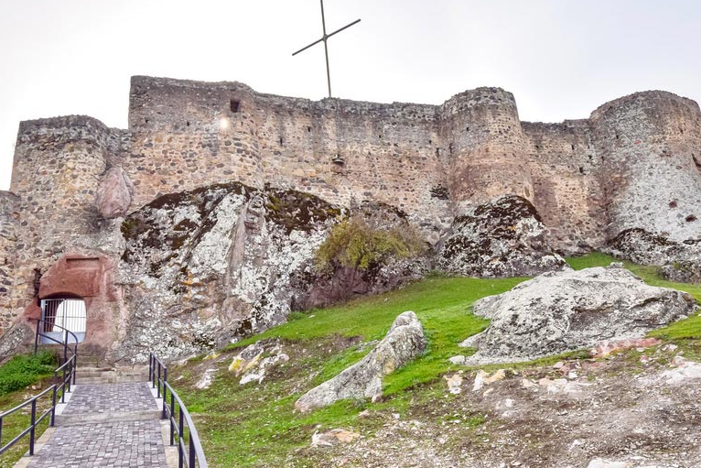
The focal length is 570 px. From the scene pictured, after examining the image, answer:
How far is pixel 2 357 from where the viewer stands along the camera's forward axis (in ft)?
58.5

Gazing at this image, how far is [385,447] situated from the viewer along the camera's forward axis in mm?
8515

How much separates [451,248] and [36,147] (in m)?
16.8

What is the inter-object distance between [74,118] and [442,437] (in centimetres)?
1851

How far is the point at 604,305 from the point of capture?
38.6 ft

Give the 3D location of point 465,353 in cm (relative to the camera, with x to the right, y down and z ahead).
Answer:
(236, 244, 1183)

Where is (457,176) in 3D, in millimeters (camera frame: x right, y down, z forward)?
(4972, -2697, 26652)

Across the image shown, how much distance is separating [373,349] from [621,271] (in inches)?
254

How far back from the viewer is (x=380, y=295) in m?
21.6

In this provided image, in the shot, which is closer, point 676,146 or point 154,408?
point 154,408

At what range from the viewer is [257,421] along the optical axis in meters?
11.4

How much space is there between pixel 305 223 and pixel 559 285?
12.2m

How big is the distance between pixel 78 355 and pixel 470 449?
14013 mm

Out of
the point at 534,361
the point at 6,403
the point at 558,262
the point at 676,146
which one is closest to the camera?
the point at 534,361

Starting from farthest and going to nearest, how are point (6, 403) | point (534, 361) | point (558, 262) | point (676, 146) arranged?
point (676, 146) > point (558, 262) > point (6, 403) > point (534, 361)

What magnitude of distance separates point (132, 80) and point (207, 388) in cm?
1380

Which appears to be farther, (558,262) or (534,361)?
(558,262)

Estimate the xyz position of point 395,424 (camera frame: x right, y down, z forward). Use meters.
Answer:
(0.73, 3.07, 9.29)

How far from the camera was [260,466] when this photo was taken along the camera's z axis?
851 centimetres

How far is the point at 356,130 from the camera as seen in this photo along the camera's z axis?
2626 cm

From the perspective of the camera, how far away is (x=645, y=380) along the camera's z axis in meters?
8.67

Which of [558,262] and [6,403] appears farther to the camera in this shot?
[558,262]

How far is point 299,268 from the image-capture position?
21.5m
